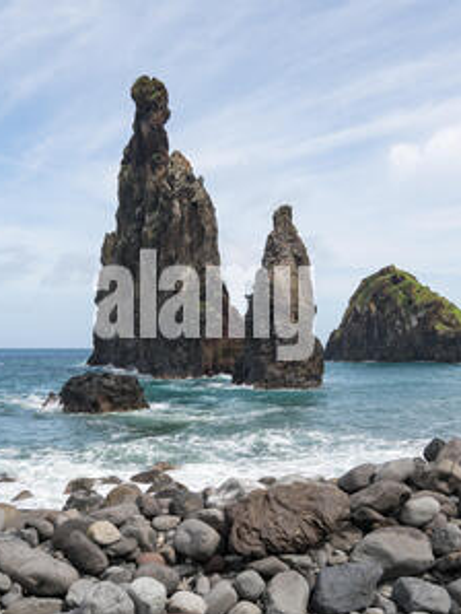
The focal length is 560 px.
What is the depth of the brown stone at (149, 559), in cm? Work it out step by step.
Endpoints: (136, 559), (164, 558)
Physical size ≈ 36.2 cm
Apparent size = √((164 - 136)² + (559 - 558)²) = 28 px
Depth = focal length × physical size / apparent size = 560 × 36.2 / 28 = 724.0 cm
